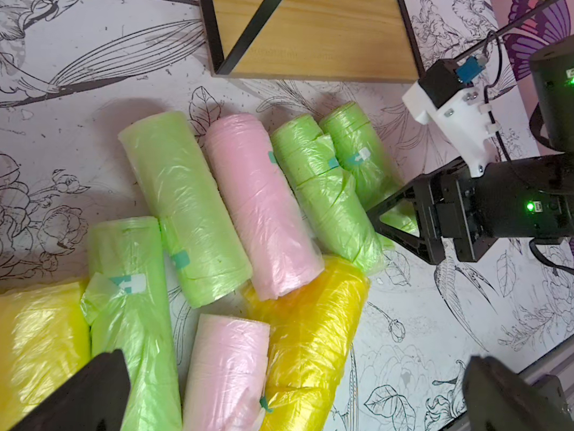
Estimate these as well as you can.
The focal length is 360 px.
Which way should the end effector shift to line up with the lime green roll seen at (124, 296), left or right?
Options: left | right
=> left
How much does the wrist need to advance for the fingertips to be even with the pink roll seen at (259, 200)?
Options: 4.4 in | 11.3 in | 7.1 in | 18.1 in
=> 7.1 in
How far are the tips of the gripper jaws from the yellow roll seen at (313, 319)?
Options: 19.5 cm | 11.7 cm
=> 19.5 cm
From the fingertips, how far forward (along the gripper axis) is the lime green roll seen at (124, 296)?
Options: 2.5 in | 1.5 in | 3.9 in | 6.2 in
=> 3.9 in
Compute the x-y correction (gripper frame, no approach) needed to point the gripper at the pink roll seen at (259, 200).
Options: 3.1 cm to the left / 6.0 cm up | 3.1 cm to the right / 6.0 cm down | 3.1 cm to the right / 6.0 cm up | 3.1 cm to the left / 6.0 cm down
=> 3.1 cm to the left / 6.0 cm down
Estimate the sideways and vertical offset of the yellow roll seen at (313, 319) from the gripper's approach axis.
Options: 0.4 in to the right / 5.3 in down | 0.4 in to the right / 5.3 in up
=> 0.4 in to the right / 5.3 in down
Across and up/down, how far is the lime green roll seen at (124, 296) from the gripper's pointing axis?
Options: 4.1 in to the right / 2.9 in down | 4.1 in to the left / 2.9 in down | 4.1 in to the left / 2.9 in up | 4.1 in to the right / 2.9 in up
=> 4.1 in to the left / 2.9 in down
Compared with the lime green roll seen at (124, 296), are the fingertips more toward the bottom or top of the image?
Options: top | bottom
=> bottom
